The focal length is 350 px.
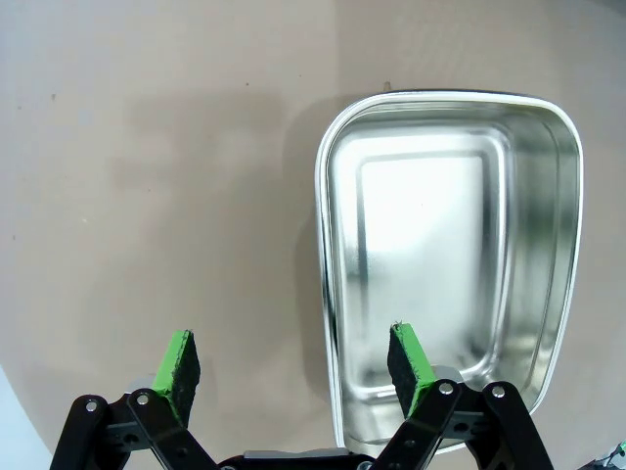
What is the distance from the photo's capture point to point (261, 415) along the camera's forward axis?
218 millimetres

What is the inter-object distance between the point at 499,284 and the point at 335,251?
109 millimetres

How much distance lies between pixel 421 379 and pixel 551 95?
196 millimetres

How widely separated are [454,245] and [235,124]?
13.8cm

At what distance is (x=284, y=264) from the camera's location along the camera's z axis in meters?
0.192

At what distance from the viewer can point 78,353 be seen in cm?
19.9

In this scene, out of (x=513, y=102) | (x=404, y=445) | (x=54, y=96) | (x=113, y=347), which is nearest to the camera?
(x=404, y=445)

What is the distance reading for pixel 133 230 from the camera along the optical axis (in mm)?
182

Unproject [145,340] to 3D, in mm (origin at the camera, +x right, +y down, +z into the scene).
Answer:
(-99, 60, 199)

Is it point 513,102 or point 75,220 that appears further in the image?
point 75,220

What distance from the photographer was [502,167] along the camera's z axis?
0.595 ft

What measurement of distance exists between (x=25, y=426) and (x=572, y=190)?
16.98 inches

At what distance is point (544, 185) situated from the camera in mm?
165

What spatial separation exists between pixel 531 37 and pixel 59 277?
33.4cm

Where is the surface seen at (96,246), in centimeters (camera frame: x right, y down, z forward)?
(-12.2, 0.2, 18.2)

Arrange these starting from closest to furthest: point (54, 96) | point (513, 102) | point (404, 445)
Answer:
1. point (404, 445)
2. point (513, 102)
3. point (54, 96)

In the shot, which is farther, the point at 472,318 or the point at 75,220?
the point at 472,318

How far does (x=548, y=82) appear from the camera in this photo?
17.2cm

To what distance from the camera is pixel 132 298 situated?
0.192 m

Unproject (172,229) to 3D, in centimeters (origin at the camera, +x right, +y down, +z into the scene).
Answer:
(-7.2, -0.7, 18.3)

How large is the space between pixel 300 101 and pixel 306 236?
7.1 centimetres

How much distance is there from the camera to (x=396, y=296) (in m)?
0.199

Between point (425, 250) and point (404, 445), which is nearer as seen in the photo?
point (404, 445)
